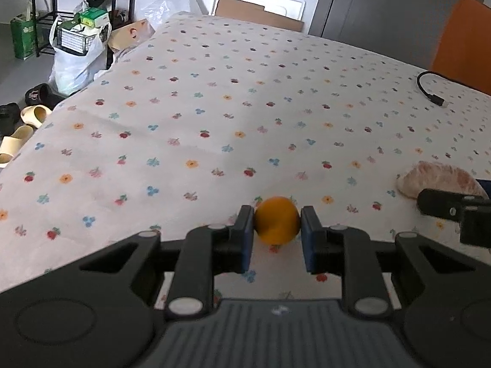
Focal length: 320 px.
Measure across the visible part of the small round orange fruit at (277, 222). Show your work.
Physical span ≈ 2.4 cm
Edge pixels: (267, 199), (286, 242)
Apparent span = sqrt((286 - 267)^2 + (242 - 199)^2) = 47 px
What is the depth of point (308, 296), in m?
0.146
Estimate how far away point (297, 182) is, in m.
0.209
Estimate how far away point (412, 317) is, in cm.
5.3
